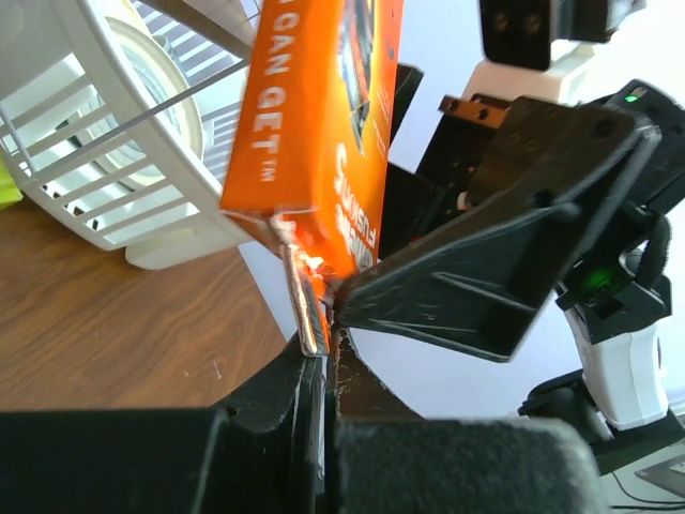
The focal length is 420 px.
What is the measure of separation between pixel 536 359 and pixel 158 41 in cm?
82.9

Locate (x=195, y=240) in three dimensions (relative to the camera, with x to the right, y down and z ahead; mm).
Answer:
(-151, -20, 408)

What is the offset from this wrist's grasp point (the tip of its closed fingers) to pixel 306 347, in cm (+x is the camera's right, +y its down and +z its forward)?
(-0.2, -0.3, -4.4)

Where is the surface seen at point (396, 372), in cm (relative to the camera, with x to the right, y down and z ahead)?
(9.5, 22.4, 83.7)

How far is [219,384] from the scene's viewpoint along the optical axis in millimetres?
521

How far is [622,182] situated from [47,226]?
42.5cm

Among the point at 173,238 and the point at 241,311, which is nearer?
the point at 173,238

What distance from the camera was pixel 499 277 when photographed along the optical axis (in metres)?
0.155

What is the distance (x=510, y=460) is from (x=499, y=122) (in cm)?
19.3

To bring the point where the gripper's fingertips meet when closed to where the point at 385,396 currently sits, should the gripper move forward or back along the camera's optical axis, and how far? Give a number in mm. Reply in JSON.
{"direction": "back", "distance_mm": 67}

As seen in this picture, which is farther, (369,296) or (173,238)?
(173,238)

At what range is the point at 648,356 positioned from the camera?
0.348 metres

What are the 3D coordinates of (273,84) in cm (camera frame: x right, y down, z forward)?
(-1.8, -4.2, 9.9)

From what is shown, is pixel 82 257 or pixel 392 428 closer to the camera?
pixel 392 428

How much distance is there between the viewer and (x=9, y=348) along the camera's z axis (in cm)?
29.7

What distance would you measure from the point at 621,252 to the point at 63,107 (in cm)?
40.5

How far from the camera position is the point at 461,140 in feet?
0.713

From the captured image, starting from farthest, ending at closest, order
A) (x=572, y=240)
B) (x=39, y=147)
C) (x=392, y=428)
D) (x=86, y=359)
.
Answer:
(x=86, y=359), (x=39, y=147), (x=572, y=240), (x=392, y=428)

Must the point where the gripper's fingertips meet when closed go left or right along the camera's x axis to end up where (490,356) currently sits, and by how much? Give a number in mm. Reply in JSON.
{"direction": "right", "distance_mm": 61}

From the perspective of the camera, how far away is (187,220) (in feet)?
1.229

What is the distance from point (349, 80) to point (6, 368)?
1.066ft

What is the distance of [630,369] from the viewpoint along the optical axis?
36.2cm

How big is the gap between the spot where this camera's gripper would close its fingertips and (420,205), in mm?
94

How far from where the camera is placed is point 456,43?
0.639 m

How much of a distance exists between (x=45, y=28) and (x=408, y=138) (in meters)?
0.512

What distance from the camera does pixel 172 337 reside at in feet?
1.544

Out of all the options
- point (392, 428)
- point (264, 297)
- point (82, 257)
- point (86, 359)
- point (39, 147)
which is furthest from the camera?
point (264, 297)
